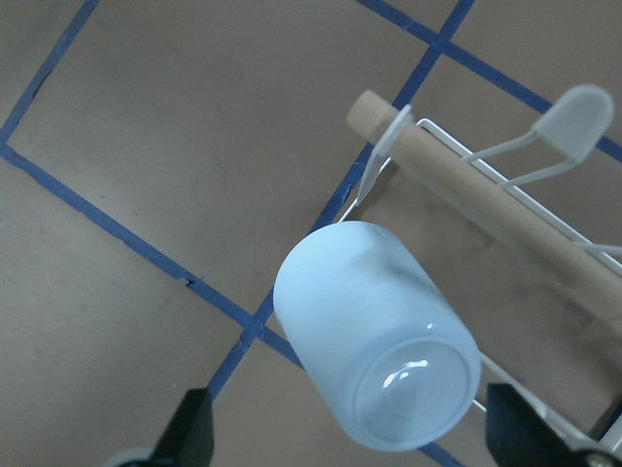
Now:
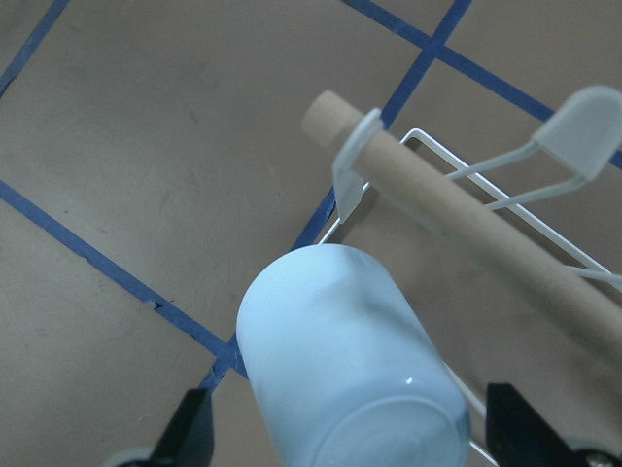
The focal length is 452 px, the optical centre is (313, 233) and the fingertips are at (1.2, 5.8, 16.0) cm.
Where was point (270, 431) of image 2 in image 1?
[312, 373]
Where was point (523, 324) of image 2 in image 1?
[520, 294]
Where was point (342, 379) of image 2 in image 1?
[374, 327]
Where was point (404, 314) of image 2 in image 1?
[423, 277]
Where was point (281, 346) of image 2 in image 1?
[320, 305]
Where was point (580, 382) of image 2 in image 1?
[571, 345]
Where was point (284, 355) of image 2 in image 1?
[324, 312]
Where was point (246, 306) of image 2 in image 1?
[284, 275]
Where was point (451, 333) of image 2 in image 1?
[455, 302]
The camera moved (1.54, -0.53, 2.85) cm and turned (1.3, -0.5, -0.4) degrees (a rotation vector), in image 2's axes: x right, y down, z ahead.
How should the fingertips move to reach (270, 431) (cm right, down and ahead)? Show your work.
Match in image 1: (312, 373)
Lens distortion: small
Corrected for the turn = (312, 373) rotated by (-1.3, 0.5, 0.4) degrees = (315, 384)
Shift in y = 384 - 431 = -47 px
Pixels from centre = 384 - 233 = 151 px
Depth = (focal length * move down - pixels from centre * move ahead) / shift = (452 * (-0.53) - 151 * 2.85) / (-47) = (-239.56 - 430.35) / (-47) = -669.91 / (-47) = 14.3 cm
Right of the camera = (x - centre x) * depth / focal length = (270 - 313) * 14.3 / 452 = -1.4 cm
Down from the camera = (y - centre y) * depth / focal length = (431 - 233) * 14.3 / 452 = 6.3 cm
From the fingertips = (right, down, depth) - fingertips = (-1.4, 6.3, 14.3) - (1.2, 5.8, 16.0) = (-2.6, 0.5, -1.7) cm
Between the fingers? maybe
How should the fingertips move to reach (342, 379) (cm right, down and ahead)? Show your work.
Match in image 1: (374, 327)
Lens distortion: small
Corrected for the turn = (374, 327) rotated by (-1.3, 0.5, 0.4) degrees = (378, 338)
Shift in y = 338 - 379 = -41 px
Pixels from centre = 338 - 233 = 105 px
Depth = (focal length * move down - pixels from centre * move ahead) / shift = (452 * (-0.53) - 105 * 2.85) / (-41) = (-239.56 - 299.25) / (-41) = -538.81 / (-41) = 13.1 cm
Right of the camera = (x - centre x) * depth / focal length = (342 - 313) * 13.1 / 452 = 0.8 cm
Down from the camera = (y - centre y) * depth / focal length = (379 - 233) * 13.1 / 452 = 4.2 cm
From the fingertips = (right, down, depth) - fingertips = (0.8, 4.2, 13.1) - (1.2, 5.8, 16.0) = (-0.4, -1.6, -2.9) cm
Between the fingers? no
